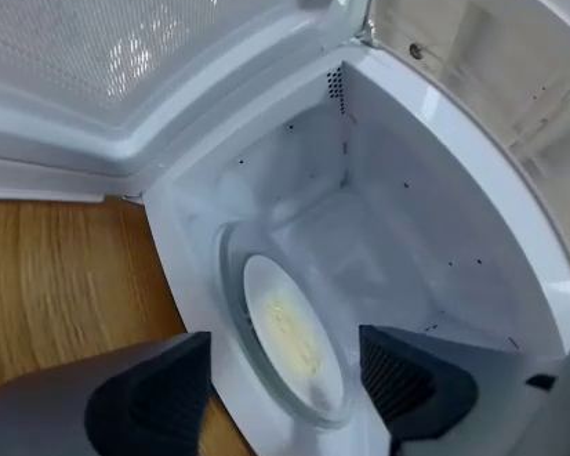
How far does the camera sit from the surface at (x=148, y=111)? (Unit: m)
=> Depth: 0.105 m.
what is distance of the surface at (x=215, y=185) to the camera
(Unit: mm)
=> Looks like 195 mm.
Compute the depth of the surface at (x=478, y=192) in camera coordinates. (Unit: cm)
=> The camera is 10.0 cm from the surface at (x=478, y=192).
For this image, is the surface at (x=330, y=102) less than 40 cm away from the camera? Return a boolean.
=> True
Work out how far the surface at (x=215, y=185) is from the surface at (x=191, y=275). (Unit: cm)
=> Approximately 9.6 cm.
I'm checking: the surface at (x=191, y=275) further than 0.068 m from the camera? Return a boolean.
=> True
